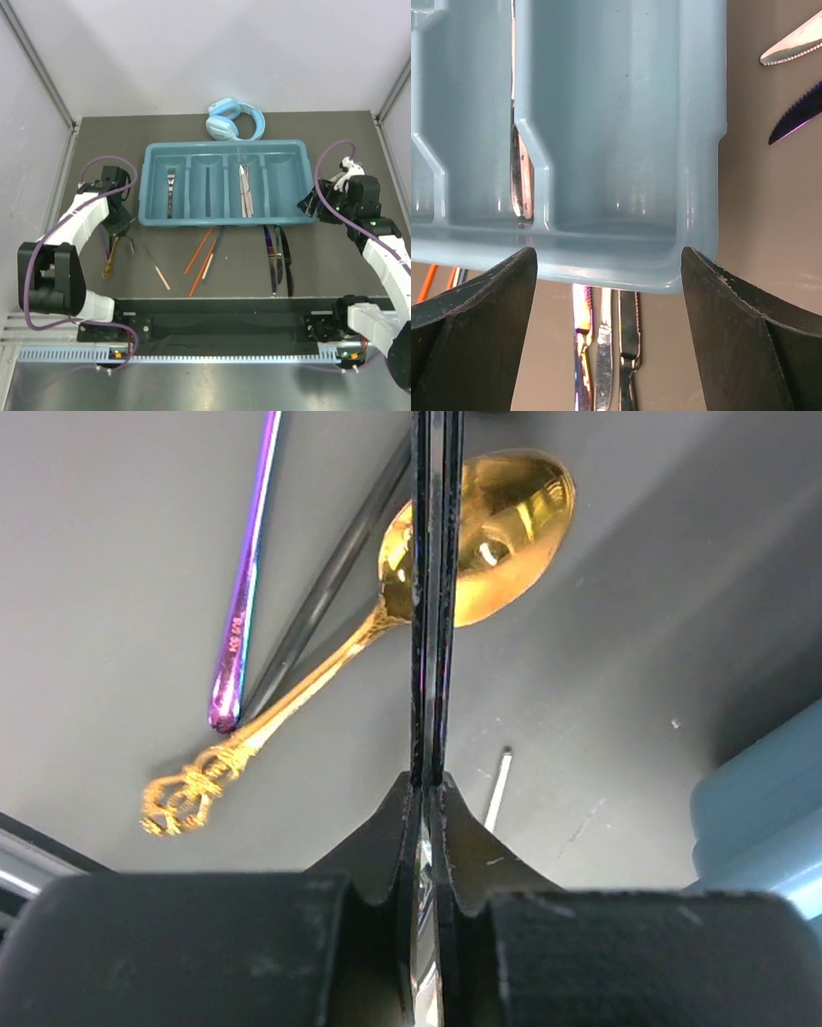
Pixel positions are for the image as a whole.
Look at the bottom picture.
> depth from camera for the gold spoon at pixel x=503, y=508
About 14 cm.
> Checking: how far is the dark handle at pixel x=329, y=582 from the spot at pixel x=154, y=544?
About 6 cm.
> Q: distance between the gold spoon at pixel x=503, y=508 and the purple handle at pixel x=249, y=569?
About 8 cm.
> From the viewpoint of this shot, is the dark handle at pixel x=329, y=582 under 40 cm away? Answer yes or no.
Yes.
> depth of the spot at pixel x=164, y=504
About 16 cm.
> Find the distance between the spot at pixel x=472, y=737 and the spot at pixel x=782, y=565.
About 12 cm.
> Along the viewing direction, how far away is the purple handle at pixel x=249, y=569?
About 17 cm.
